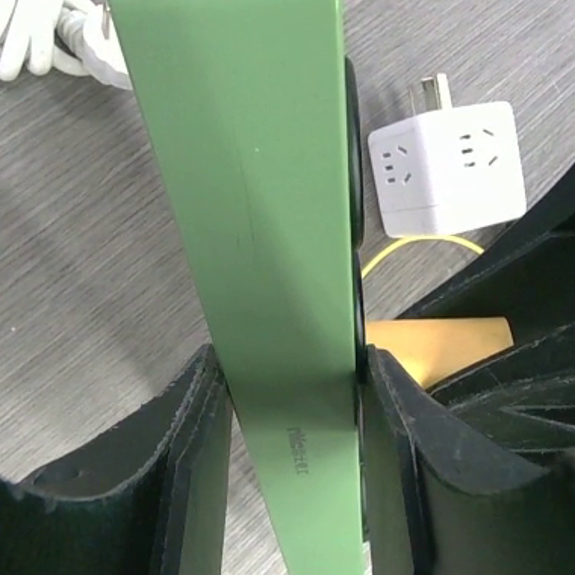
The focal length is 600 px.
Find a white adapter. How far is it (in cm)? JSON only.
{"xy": [448, 176], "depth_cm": 27.3}
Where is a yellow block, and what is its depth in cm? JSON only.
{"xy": [432, 347], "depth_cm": 16.5}
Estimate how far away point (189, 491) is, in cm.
8.7
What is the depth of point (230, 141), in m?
0.09
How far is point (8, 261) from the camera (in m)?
0.25
